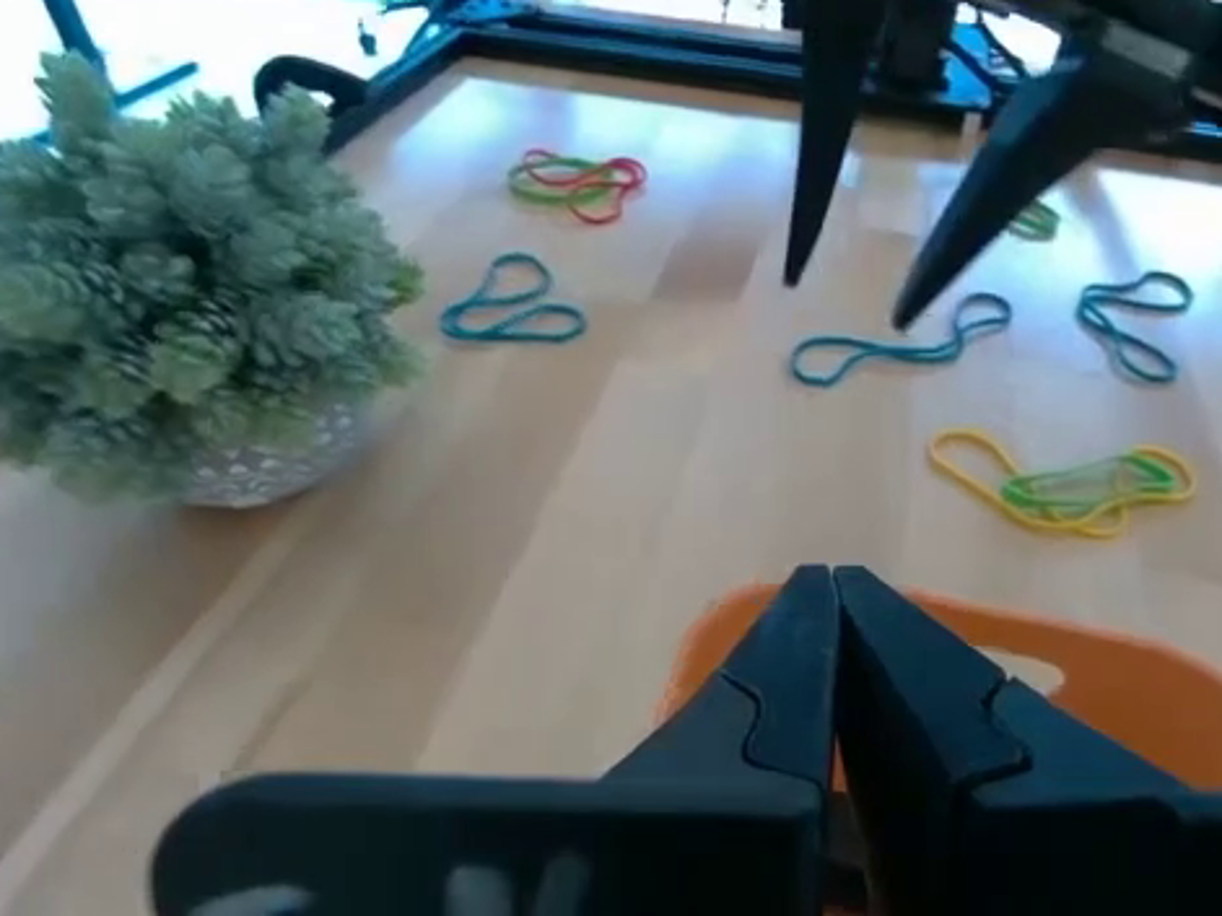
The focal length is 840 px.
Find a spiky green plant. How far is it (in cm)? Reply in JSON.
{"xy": [162, 278], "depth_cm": 23.8}
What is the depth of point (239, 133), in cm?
25.7
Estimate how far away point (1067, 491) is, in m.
0.360
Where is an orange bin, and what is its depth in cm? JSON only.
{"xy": [1142, 691], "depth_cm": 21.4}
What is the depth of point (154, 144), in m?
0.239
